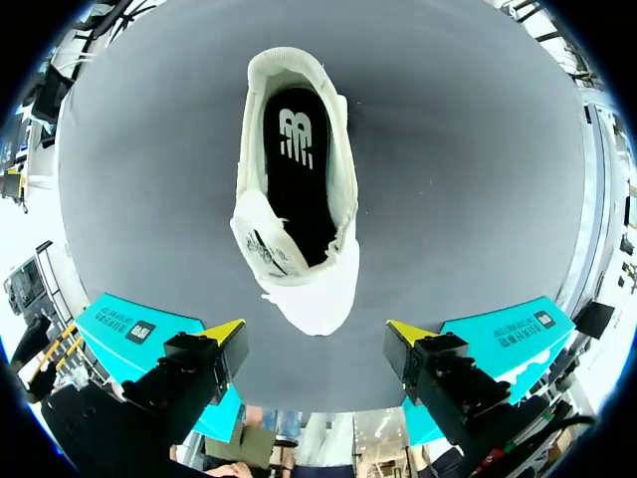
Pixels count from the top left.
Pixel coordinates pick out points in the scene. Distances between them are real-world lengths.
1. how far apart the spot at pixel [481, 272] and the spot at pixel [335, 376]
12.5 inches
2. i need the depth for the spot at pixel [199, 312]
11.9 inches
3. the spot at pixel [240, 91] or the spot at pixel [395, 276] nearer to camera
the spot at pixel [240, 91]
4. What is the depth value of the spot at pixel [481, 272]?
10.0 inches
